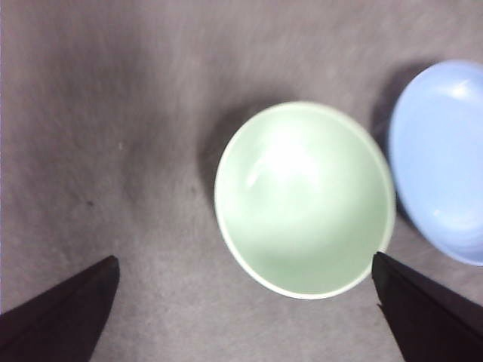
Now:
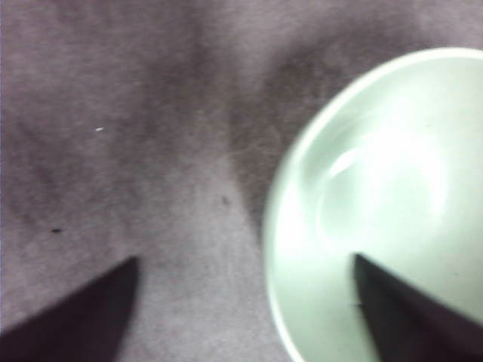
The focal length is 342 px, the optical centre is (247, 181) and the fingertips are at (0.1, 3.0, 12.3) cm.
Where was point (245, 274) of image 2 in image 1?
[206, 236]
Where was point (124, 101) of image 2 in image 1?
[135, 131]
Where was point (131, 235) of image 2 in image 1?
[136, 208]
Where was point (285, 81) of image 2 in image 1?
[226, 124]
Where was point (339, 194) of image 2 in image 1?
[259, 185]
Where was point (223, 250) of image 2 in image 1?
[192, 220]
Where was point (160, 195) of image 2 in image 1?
[154, 185]
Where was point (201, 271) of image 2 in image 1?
[178, 232]
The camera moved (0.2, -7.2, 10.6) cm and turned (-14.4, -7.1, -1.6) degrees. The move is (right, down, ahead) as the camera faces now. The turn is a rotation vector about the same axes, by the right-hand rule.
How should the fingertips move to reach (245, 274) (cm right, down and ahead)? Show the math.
In image 1: (206, 236)
Lens distortion: small
Corrected for the turn = (206, 236) rotated by (14.4, 7.1, 1.6) degrees = (249, 149)
Parallax in y = 149 - 274 = -125 px
Pixels from centre = 149 - 181 = -32 px
Depth = (focal length * move down - pixels from centre * move ahead) / parallax = (342 * (-7.2) - (-32) * 10.6) / (-125) = (-2462.4 - (-339.2)) / (-125) = -2123.2 / (-125) = 17.0 cm
Right of the camera = (x - centre x) * depth / focal length = (245 - 247) * 17.0 / 342 = -0.1 cm
Down from the camera = (y - centre y) * depth / focal length = (274 - 181) * 17.0 / 342 = 4.6 cm
From the fingertips = (right, down, depth) - fingertips = (-0.1, 4.6, 17.0) - (0.1, 3.0, 12.3) = (-0.2, 1.6, 4.7) cm
Would closing now pinch that exact spot? no
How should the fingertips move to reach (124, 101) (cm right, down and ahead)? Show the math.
In image 1: (135, 131)
Lens distortion: small
Corrected for the turn = (135, 131) rotated by (14.4, 7.1, 1.6) degrees = (177, 38)
Parallax in y = 38 - 101 = -63 px
Pixels from centre = 38 - 181 = -143 px
Depth = (focal length * move down - pixels from centre * move ahead) / parallax = (342 * (-7.2) - (-143) * 10.6) / (-63) = (-2462.4 - (-1515.8)) / (-63) = -946.6 / (-63) = 15.0 cm
Right of the camera = (x - centre x) * depth / focal length = (124 - 247) * 15.0 / 342 = -5.4 cm
Down from the camera = (y - centre y) * depth / focal length = (101 - 181) * 15.0 / 342 = -3.5 cm
From the fingertips = (right, down, depth) - fingertips = (-5.4, -3.5, 15.0) - (0.1, 3.0, 12.3) = (-5.5, -6.5, 2.7) cm
Would closing now pinch that exact spot? no
